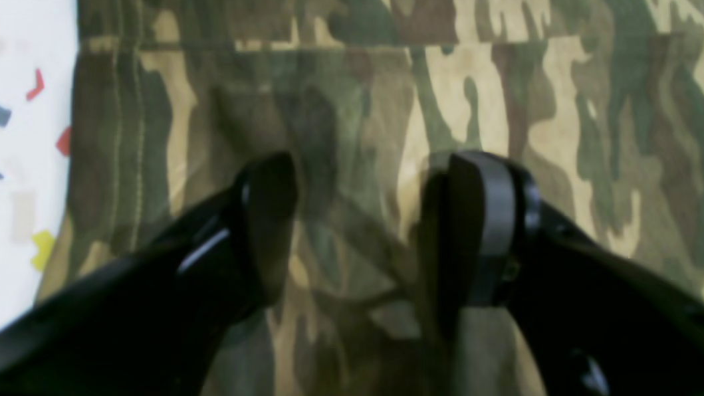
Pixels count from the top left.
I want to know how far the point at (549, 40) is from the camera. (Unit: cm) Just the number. 13.0
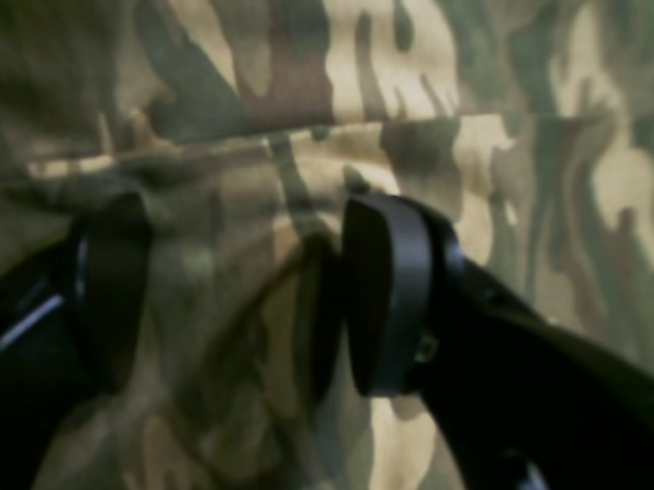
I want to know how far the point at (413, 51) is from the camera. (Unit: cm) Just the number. 13.1
